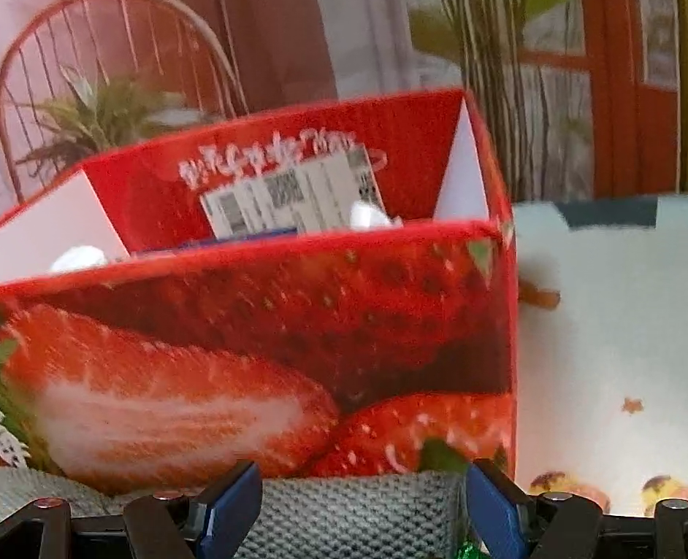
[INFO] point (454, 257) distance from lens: 143 millimeters
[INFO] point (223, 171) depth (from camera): 379 millimeters
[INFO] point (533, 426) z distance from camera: 237 millimeters
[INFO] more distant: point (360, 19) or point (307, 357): point (360, 19)
